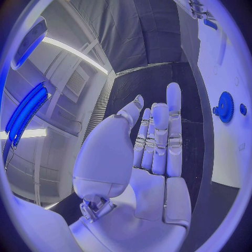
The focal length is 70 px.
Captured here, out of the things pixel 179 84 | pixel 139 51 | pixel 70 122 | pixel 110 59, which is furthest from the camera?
pixel 70 122

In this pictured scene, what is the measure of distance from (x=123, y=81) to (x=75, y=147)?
131.5cm

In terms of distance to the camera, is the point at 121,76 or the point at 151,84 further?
the point at 121,76

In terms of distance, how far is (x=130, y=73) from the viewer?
1.08m

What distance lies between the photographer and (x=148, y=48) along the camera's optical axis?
76.4cm

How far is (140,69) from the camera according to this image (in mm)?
1011

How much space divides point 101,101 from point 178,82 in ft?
3.92

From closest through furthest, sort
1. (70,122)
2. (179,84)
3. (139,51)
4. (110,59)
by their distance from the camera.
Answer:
(179,84) < (139,51) < (110,59) < (70,122)

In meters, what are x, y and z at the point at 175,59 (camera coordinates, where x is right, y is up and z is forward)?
(0.717, 0.786, 0.718)

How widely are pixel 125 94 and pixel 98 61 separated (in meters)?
1.63

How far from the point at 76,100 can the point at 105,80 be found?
0.74 m

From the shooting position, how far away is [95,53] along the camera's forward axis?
1538 mm

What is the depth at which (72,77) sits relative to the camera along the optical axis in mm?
1135

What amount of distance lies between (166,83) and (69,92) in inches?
70.34

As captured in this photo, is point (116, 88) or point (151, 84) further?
point (116, 88)

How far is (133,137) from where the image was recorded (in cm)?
72.2

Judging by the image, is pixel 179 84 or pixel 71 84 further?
pixel 71 84

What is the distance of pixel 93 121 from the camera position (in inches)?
43.83

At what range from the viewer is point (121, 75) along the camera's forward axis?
117.5cm

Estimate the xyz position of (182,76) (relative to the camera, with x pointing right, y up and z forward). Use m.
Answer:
(0.698, 0.498, 0.645)

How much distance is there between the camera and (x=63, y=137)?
1.10 metres

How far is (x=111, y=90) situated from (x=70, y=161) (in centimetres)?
136.9

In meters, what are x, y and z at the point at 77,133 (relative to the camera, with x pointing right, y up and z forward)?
(-0.973, -0.102, 1.195)
